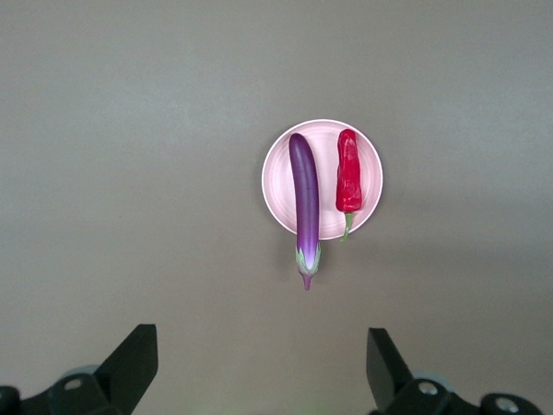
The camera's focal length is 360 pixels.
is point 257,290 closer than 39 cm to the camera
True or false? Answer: False.
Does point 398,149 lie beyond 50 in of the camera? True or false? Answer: False.
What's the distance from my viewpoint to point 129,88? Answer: The depth is 60.9 cm.
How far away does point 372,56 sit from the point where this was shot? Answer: Somewhere near 57.4 cm.
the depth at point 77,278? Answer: The camera is 67.4 cm from point 77,278.
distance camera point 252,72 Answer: Roughly 59.1 cm.
